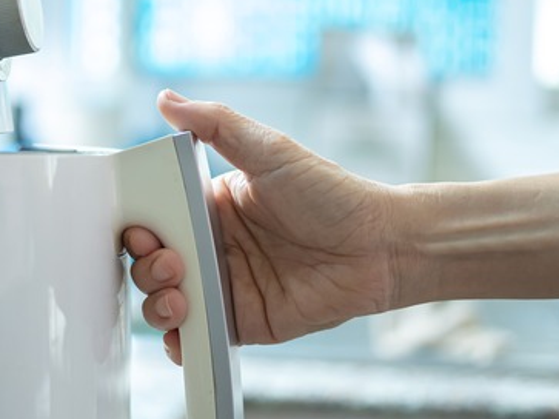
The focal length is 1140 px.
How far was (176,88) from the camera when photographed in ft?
5.26

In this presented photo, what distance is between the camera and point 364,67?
1502mm

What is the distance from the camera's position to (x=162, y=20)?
1630 mm

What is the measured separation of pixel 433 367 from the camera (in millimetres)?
1257

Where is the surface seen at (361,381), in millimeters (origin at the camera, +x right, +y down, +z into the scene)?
(82, 174, 1159)

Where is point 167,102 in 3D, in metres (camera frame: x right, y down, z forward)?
(-0.07, -0.07, 0.70)

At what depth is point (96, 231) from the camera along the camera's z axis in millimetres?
559

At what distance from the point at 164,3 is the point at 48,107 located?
0.23 meters

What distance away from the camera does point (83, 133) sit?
5.37 ft

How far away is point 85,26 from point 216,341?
43.9 inches

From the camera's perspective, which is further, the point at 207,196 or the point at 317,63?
the point at 317,63

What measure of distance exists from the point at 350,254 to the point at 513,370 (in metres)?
0.50

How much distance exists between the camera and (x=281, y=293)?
82 cm

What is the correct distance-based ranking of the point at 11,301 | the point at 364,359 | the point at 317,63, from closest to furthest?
the point at 11,301 < the point at 364,359 < the point at 317,63

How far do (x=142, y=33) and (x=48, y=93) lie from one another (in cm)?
17

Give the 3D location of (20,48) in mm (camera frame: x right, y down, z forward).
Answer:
(-130, -81, 564)

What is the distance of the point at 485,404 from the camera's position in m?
1.07

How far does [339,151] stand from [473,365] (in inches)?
14.0

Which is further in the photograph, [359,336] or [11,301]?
[359,336]

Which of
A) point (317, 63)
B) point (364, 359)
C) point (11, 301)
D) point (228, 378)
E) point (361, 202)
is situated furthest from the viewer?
point (317, 63)

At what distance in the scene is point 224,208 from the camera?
32.1 inches

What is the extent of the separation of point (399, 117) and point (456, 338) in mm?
300
